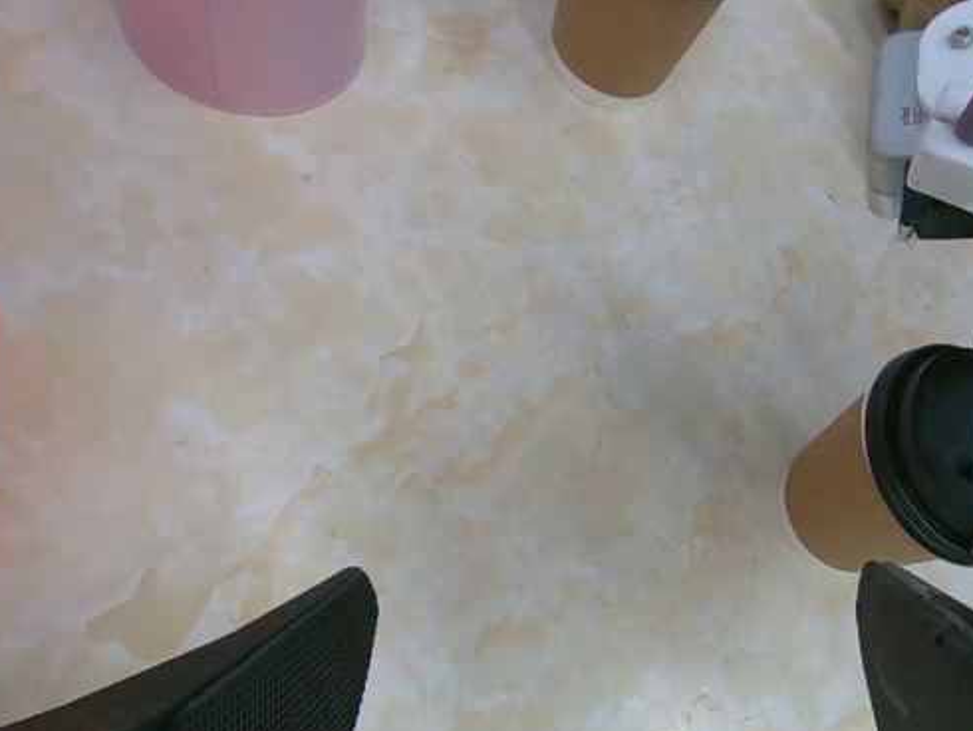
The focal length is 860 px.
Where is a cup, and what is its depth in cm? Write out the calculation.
Pixel: (253, 54)
Endpoints: (138, 55), (362, 55)
Apparent size = 362 - 138 = 224 px
Actual size ≈ 9.4 cm
Distance = focal length * actual size / apparent size = 860 * 9.4 / 224 = 36.1 cm
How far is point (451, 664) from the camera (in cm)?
33.8
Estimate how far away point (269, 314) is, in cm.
35.8
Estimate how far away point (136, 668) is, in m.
0.30
